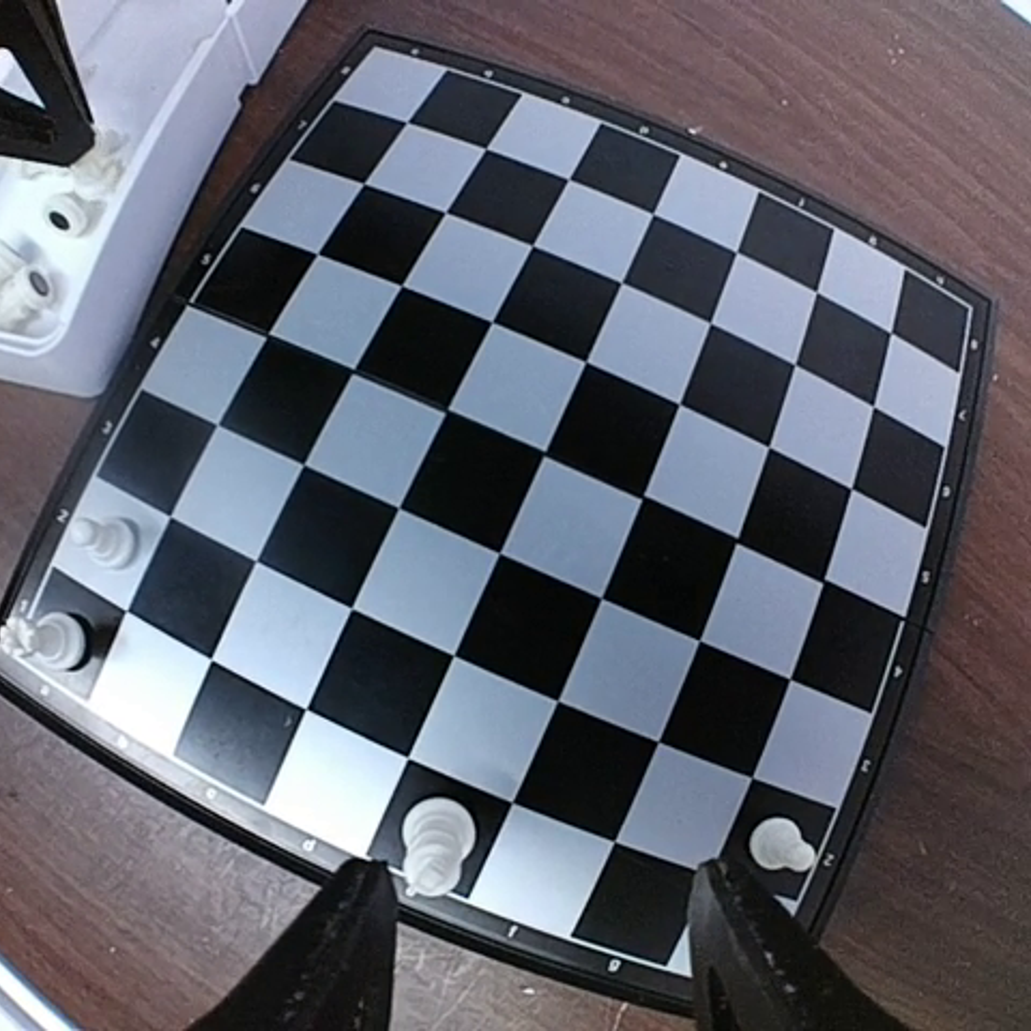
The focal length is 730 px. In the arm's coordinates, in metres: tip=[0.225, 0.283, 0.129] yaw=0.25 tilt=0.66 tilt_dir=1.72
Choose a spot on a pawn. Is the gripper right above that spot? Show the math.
Pawn: at (774, 843)
Going straight down, the gripper lands at: (514, 796)
Offset right in the picture ~ 0.075 m
Offset up in the picture ~ -0.018 m
Picture right, in the arm's axes = (cos(yaw), sin(yaw)) = (cos(0.25), sin(0.25)) = (0.969, 0.247)
Picture up, in the arm's axes = (-sin(yaw), cos(yaw)) = (-0.247, 0.969)
Move = offset right * picture right + offset up * picture up = 0.075 * (0.969, 0.247) + (-0.018) * (-0.247, 0.969) = (0.077, 0.001) m
Goal = tip + move = (0.225, 0.283) + (0.077, 0.001) = (0.302, 0.284) m
Length of the move = sqrt(0.077**2 + 0.001**2) = 0.077 m
Lined up (within 0.02 m)? 0.077 >= 0.02, so no
